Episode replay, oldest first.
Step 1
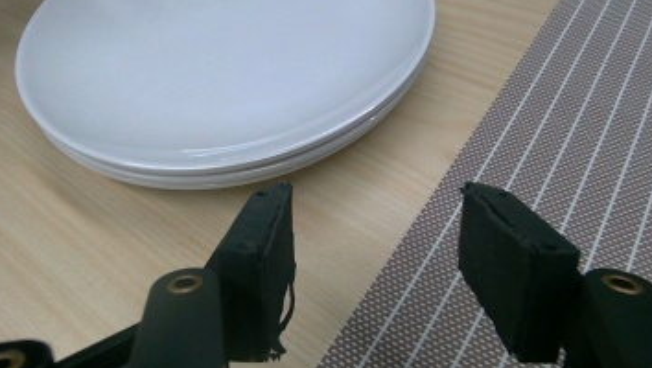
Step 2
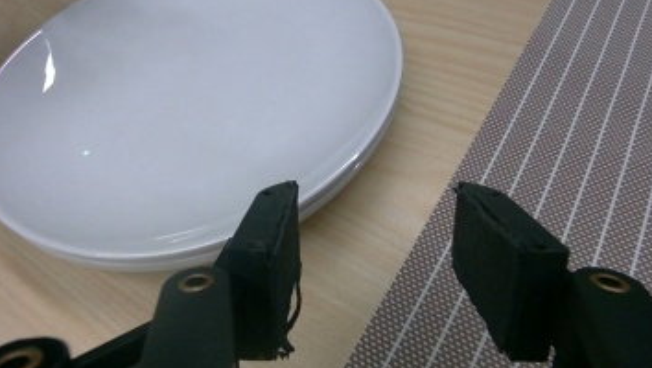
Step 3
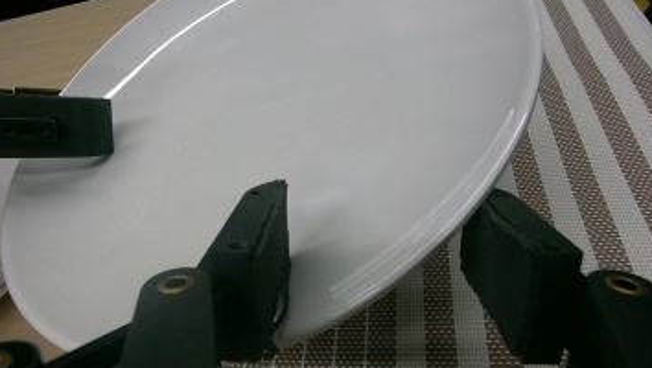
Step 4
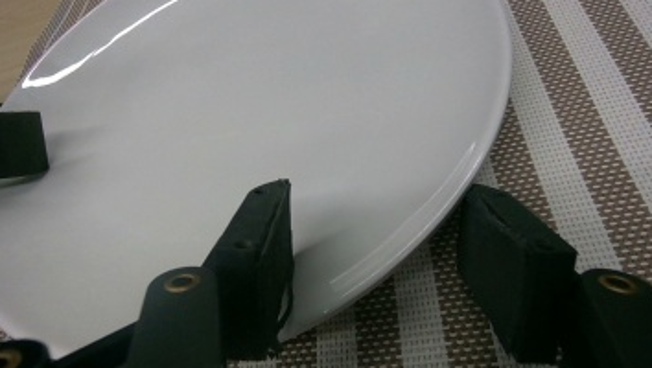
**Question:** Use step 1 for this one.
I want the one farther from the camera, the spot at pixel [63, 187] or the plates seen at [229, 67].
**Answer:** The plates seen at [229, 67]

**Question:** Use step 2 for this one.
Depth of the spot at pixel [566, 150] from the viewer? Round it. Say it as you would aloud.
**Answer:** Eighteen centimetres

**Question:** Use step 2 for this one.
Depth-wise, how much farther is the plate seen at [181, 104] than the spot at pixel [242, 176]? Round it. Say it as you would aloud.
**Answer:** Three centimetres

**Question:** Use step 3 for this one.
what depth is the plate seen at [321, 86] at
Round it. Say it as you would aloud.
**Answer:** Fifteen centimetres

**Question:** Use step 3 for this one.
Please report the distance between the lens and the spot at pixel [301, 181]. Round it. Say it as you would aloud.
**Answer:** Eleven centimetres

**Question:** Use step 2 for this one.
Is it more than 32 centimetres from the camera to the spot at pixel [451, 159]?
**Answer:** No

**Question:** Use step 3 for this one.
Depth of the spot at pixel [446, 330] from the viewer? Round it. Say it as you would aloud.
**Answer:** Fifteen centimetres

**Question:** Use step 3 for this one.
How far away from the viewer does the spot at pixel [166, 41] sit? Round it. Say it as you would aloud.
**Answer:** Twenty centimetres

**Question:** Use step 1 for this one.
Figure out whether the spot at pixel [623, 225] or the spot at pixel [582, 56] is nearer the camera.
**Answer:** The spot at pixel [623, 225]

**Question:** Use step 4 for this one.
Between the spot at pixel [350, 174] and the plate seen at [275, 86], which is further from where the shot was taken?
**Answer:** The plate seen at [275, 86]

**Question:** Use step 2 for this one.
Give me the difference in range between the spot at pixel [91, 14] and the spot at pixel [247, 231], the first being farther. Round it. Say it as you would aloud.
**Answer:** Sixteen centimetres

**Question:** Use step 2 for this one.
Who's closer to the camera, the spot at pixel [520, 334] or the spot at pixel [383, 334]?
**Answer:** The spot at pixel [520, 334]

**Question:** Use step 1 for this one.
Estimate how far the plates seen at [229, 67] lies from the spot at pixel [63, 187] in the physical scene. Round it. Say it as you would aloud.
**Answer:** Ten centimetres

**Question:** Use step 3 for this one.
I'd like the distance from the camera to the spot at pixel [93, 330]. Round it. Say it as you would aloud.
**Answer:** Nine centimetres

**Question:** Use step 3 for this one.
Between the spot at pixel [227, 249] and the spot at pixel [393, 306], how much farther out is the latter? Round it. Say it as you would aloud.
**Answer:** Ten centimetres

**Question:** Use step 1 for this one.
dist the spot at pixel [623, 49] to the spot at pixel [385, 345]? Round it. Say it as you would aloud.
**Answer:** Twenty centimetres

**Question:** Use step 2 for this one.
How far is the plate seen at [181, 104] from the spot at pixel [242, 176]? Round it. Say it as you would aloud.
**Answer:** Six centimetres

